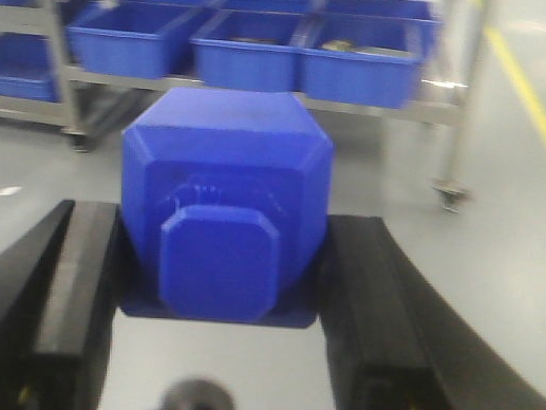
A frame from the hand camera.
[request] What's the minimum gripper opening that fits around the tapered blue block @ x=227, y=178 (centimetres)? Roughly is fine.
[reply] About 4 cm.
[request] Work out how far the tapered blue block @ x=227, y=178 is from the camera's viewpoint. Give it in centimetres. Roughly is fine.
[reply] About 10 cm.
